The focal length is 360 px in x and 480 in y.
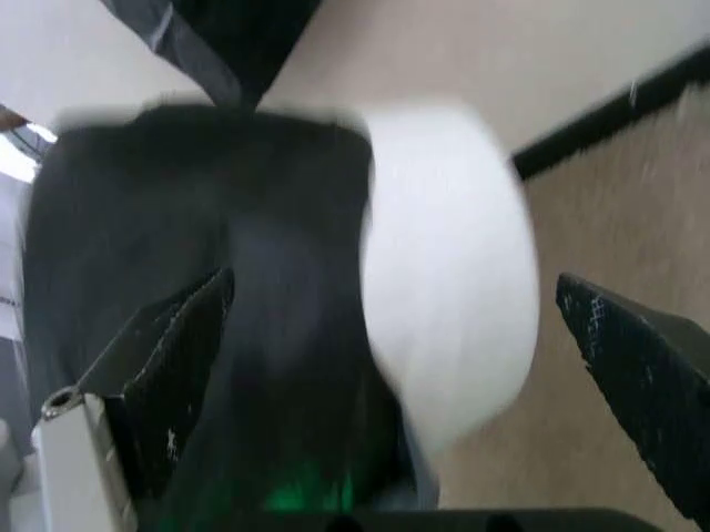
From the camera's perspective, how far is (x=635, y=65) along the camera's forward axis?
0.447 meters

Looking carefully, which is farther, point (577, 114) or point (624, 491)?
point (577, 114)

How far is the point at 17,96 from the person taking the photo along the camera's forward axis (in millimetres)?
639

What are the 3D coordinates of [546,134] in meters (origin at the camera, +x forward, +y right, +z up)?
(0.547, 0.302, 0.154)

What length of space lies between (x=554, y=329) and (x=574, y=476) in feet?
0.478

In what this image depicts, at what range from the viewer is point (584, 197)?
530 millimetres

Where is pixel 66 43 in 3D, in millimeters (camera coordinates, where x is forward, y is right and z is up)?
(541, -430, 255)

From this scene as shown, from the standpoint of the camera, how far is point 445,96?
52.4 cm

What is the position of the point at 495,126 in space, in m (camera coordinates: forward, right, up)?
(0.550, 0.225, 0.163)

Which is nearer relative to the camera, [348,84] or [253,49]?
[253,49]

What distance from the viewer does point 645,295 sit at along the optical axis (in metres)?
0.434

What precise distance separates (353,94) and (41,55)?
0.495m

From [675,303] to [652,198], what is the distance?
4.37 inches

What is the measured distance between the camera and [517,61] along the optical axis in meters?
0.467

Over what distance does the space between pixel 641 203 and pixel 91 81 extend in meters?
0.839

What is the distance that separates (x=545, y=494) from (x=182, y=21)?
2.027 ft

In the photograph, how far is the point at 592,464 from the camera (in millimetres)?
423

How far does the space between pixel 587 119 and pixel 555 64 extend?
9.8 cm

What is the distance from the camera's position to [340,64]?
50.8 centimetres

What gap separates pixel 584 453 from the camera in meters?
0.434
